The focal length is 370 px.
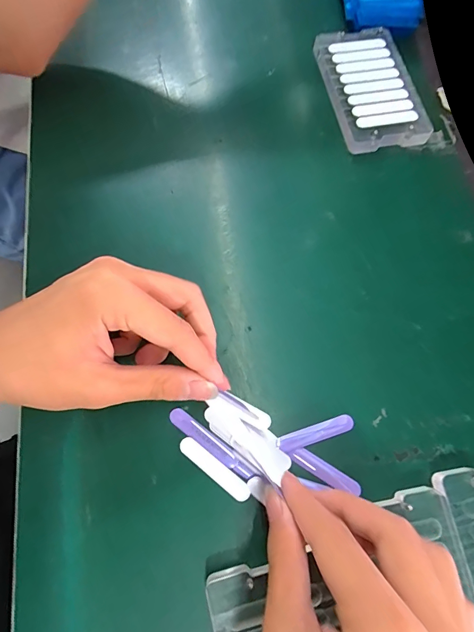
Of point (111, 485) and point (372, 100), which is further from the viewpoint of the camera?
point (372, 100)

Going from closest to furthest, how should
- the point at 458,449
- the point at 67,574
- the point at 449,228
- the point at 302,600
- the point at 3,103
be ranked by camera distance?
the point at 302,600 < the point at 67,574 < the point at 458,449 < the point at 449,228 < the point at 3,103

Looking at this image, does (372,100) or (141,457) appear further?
(372,100)

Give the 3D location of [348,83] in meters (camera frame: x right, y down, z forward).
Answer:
(0.094, -0.195, 0.313)

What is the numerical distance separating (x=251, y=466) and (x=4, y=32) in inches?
13.99

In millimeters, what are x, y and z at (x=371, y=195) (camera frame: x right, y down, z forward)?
(106, -95, 294)

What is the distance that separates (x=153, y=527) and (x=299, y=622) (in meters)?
0.10

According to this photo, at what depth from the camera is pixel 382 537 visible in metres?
0.17

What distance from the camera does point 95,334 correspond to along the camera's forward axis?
18.6cm

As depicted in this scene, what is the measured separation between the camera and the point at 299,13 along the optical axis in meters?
0.35

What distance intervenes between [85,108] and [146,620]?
37.5 centimetres

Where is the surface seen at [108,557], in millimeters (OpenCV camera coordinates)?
(-73, 137, 210)

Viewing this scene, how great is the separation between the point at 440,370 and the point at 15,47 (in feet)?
1.27

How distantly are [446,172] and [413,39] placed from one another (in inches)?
5.65

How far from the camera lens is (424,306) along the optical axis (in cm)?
26.6

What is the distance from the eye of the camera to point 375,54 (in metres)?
0.32

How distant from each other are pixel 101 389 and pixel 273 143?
233 mm

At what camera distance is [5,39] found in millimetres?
276

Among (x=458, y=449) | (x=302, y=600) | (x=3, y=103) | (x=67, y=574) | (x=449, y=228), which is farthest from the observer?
(x=3, y=103)

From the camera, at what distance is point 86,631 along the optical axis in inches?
7.90

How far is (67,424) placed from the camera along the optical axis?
0.23m

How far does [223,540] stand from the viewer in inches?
8.52

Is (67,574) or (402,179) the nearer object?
(67,574)
